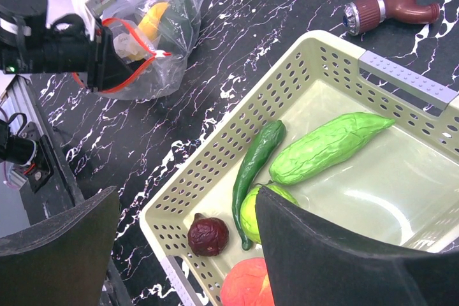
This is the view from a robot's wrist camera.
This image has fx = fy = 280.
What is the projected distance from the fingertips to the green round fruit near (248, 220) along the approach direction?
roughly 0.053m
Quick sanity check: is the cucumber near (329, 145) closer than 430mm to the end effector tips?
yes
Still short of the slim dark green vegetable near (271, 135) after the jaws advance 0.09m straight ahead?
yes
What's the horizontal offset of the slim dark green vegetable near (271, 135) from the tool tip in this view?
right 0.102m
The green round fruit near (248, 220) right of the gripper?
yes
